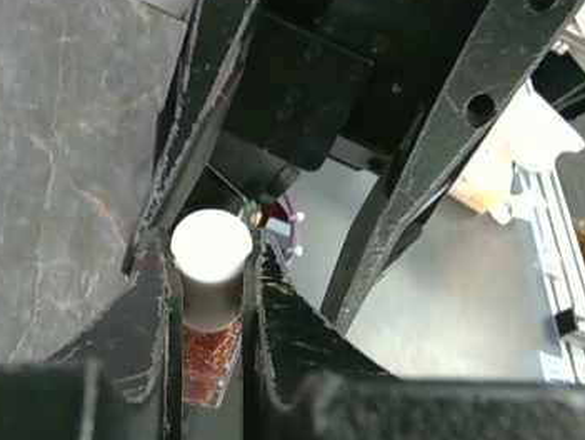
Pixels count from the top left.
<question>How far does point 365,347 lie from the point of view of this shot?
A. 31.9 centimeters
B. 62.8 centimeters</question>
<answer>B</answer>
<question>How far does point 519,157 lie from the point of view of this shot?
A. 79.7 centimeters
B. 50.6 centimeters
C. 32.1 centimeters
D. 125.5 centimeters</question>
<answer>A</answer>
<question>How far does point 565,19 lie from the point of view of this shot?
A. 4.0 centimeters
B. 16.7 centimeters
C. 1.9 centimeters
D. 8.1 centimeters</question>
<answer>B</answer>
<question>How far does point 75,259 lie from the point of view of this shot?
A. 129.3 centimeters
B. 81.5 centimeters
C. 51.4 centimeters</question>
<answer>C</answer>
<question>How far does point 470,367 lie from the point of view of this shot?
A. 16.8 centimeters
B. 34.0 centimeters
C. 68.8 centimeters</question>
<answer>C</answer>
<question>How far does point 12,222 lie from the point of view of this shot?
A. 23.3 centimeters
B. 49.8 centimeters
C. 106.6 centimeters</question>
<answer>B</answer>
